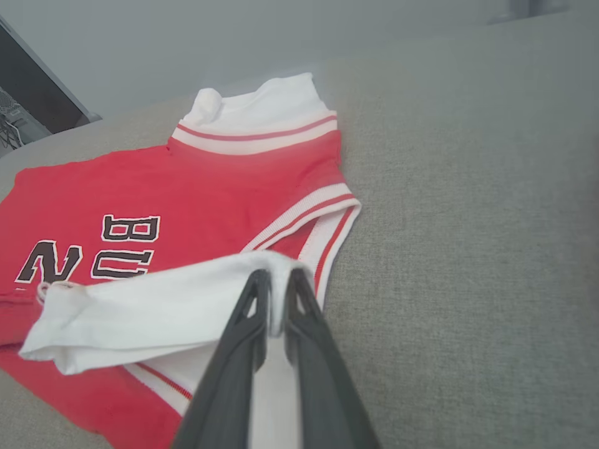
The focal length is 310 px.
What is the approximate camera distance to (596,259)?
0.484 feet

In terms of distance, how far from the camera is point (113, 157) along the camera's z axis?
0.31 metres

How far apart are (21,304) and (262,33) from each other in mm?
539

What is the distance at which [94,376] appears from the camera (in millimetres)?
176

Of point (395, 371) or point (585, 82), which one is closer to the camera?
point (395, 371)

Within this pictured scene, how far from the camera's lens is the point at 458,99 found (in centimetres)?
23.1

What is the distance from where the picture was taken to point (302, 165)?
0.705 ft

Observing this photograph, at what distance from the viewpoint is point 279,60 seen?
578mm

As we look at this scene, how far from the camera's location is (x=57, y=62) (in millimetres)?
623

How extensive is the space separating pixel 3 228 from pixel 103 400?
0.881ft

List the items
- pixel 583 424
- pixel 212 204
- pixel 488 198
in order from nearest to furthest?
pixel 583 424
pixel 488 198
pixel 212 204

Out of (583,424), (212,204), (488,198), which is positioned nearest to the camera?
(583,424)

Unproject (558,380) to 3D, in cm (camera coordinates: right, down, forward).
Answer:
(10.3, 6.2, 12.8)

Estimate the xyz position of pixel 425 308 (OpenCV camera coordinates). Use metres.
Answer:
(0.060, 0.040, 0.154)

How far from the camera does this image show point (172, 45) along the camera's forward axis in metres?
0.58

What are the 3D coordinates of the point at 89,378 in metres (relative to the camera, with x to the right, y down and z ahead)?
(-0.129, 0.096, 0.177)

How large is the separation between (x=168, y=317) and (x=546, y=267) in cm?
17.2

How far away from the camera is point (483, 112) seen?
217 millimetres

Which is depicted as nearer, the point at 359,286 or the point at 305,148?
the point at 359,286

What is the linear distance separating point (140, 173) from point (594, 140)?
1.082 feet

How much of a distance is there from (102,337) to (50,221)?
230 millimetres

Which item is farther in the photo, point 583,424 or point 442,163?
point 442,163

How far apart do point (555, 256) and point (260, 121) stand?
0.22 metres
